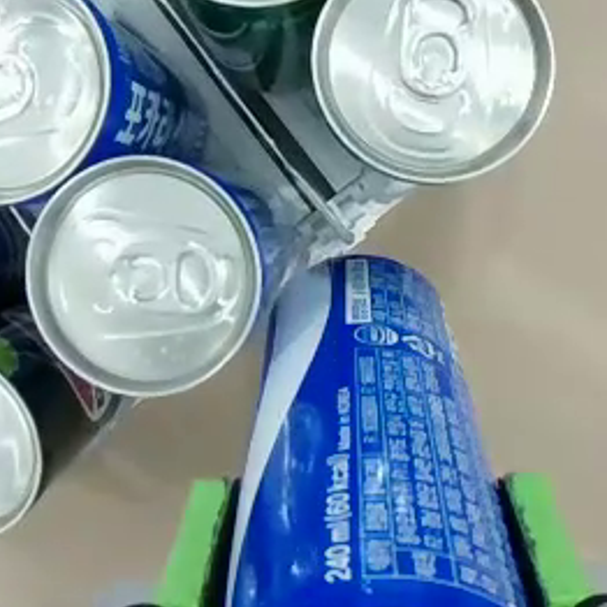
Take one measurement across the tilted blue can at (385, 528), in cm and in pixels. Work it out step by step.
Physical size ≈ 4.3 cm
Edge pixels: (232, 528), (508, 528)
Size in pixels = 508 - 232 = 276 px
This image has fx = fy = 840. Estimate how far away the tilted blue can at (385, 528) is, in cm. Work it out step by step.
Depth = focal length * physical size / size in pixels = 840 * 4.3 / 276 = 13.1 cm
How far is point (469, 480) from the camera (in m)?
0.132
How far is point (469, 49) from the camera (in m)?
0.174
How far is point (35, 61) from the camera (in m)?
0.169
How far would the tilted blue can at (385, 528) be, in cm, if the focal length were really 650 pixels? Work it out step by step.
Depth = focal length * physical size / size in pixels = 650 * 4.3 / 276 = 10.1 cm
